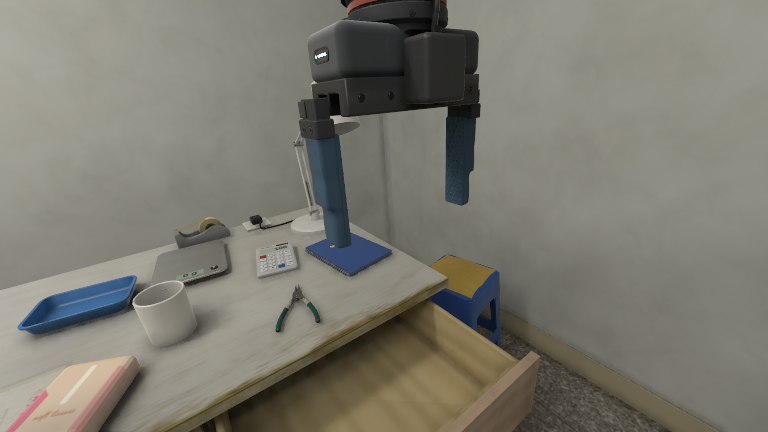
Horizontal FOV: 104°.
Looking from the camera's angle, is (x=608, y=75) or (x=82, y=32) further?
(x=82, y=32)

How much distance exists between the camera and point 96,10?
3.647 ft

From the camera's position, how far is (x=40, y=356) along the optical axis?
56.1 centimetres

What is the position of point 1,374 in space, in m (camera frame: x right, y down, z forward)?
(-0.663, 0.275, 0.528)

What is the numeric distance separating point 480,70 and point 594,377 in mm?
1366

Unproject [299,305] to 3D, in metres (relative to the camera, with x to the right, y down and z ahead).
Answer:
(-0.181, 0.192, 0.651)

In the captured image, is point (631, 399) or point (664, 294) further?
point (631, 399)

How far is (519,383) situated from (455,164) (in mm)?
439

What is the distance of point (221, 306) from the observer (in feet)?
2.184

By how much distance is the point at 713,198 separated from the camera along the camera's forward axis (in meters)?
0.839

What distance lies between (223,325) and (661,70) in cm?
129.0

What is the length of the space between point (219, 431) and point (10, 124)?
138.2cm

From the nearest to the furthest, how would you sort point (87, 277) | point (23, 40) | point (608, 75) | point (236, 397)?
point (236, 397)
point (87, 277)
point (608, 75)
point (23, 40)

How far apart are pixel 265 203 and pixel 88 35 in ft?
3.007

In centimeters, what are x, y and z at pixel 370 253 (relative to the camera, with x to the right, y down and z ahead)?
(-3.6, 10.1, 81.9)

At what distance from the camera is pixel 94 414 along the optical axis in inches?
16.26

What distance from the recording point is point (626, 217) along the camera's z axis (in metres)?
1.017

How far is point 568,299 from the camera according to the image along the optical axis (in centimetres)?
126.1

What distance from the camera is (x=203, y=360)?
20.77 inches

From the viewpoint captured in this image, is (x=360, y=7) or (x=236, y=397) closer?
(x=360, y=7)

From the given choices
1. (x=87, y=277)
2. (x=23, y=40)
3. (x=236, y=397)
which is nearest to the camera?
(x=236, y=397)

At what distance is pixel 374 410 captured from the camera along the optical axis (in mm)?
594

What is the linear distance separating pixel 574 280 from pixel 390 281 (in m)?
0.910
